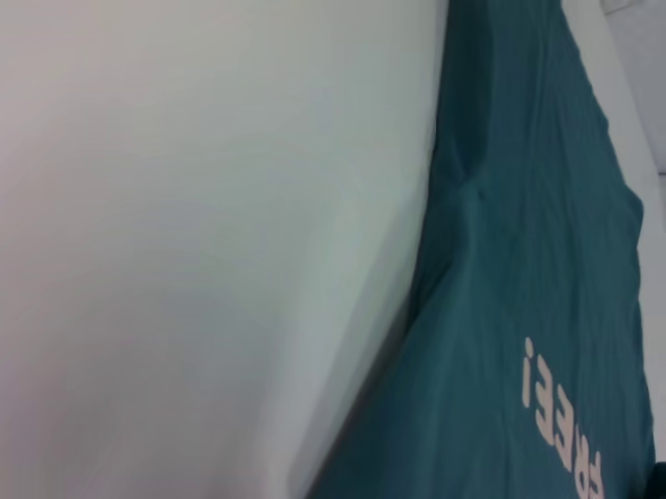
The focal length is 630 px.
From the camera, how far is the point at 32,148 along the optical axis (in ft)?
0.471

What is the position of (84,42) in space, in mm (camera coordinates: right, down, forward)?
(-61, -53, 161)

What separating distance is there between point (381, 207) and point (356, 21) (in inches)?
3.46

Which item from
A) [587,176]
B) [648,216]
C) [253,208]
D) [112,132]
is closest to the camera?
[112,132]

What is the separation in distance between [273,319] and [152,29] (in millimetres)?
93

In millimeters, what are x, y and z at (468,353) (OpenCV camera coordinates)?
(71, 50, 316)

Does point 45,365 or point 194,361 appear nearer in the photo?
point 45,365

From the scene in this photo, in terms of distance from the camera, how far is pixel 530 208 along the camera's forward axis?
46.3cm

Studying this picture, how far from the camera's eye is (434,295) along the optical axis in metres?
0.273

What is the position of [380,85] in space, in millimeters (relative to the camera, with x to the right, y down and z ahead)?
(26, -80, 300)

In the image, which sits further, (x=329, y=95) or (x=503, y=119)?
(x=503, y=119)

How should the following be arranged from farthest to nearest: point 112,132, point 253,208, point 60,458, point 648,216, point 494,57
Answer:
point 648,216
point 494,57
point 253,208
point 112,132
point 60,458

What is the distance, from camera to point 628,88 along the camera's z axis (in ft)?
3.469

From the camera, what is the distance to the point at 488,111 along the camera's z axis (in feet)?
1.187

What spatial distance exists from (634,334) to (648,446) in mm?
121

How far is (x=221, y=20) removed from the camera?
0.209 m

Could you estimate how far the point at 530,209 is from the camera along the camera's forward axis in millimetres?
462

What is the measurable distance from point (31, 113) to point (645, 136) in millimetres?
1186

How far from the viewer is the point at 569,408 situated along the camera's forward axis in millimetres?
453

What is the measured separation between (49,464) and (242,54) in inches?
5.56

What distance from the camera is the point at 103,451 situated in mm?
145

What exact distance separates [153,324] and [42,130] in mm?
54

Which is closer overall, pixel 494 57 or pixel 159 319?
pixel 159 319
